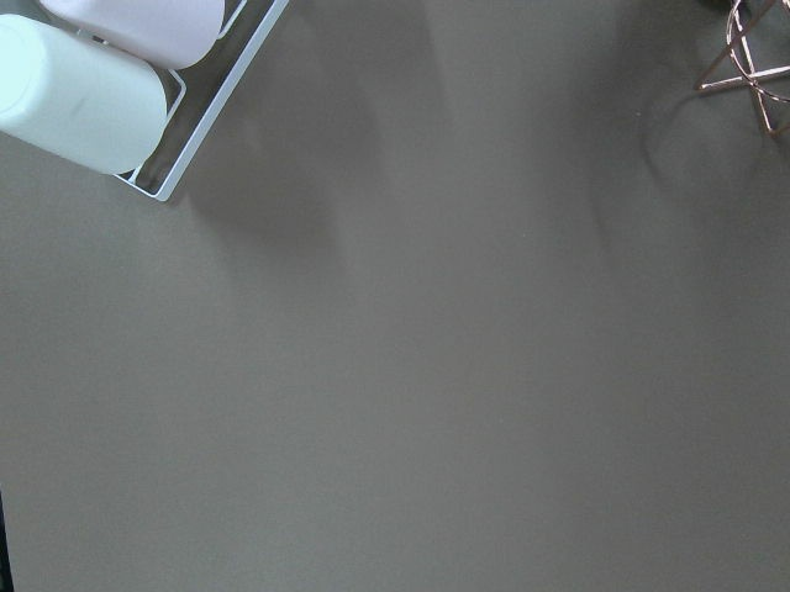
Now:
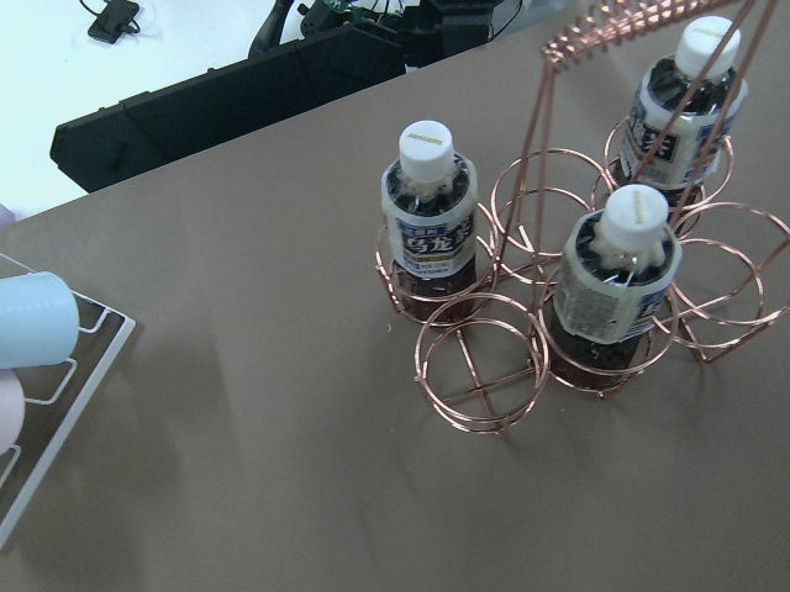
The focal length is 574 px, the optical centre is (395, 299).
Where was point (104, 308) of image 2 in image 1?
out of view
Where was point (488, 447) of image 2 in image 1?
[752, 143]
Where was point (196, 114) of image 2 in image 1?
out of view
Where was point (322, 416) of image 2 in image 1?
[554, 89]
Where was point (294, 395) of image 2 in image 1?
[520, 61]
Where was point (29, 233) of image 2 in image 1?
out of view
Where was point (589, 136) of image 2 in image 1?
out of view
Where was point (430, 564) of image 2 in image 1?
[668, 260]
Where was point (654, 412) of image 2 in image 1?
out of view
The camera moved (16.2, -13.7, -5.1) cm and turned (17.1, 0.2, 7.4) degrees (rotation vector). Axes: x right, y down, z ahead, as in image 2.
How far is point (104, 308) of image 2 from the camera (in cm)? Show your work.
Same point in image 1: out of view, so can't triangulate
Estimated depth ≈ 54.6 cm
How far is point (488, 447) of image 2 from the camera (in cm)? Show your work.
Same point in image 1: (752, 143)
Lens distortion: small
Without the rotation = (752, 143) rotated by (-17.1, -0.2, -7.4) degrees = (722, 276)
Disparity in x = 722 − 488 = 234 px
Pixels from centre = 722 − 395 = 327 px
Depth = (focal length × move right − pixels from centre × move ahead) / disparity = (574 × 16.2 − 327 × (-5.1)) / 234 = (9298.8 − (-1667.7)) / 234 = 10966.5 / 234 = 46.9 cm
